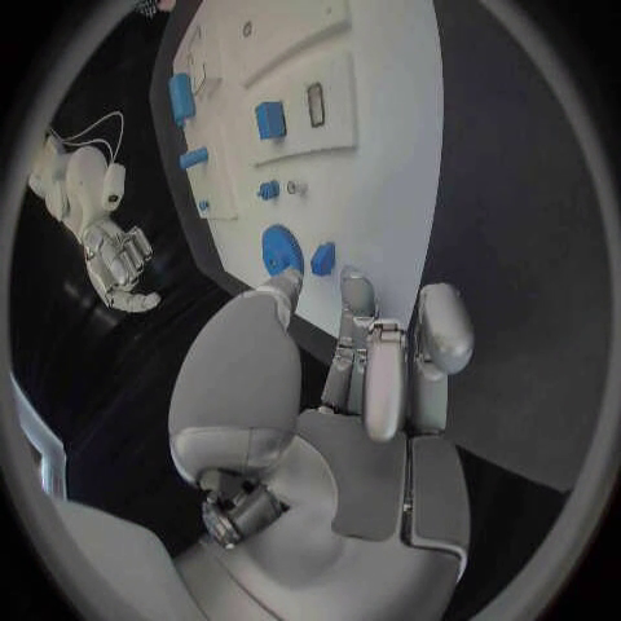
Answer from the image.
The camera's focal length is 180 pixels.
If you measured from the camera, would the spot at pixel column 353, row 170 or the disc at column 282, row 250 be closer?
Between the spot at pixel column 353, row 170 and the disc at column 282, row 250, the lens is nearest to the spot at pixel column 353, row 170.
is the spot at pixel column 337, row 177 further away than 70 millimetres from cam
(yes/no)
Yes
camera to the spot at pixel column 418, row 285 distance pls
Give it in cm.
Measured from the camera, the spot at pixel column 418, row 285 is 12.0 centimetres away.
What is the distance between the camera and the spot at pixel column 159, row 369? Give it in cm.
The estimated depth of the spot at pixel column 159, row 369 from the camera is 70.3 centimetres.
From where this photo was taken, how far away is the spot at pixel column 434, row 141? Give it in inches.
In this image, the depth of the spot at pixel column 434, row 141 is roughly 2.7 inches.
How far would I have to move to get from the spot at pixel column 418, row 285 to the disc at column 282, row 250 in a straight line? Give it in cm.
The estimated distance from the disc at column 282, row 250 to the spot at pixel column 418, row 285 is 13.5 centimetres.
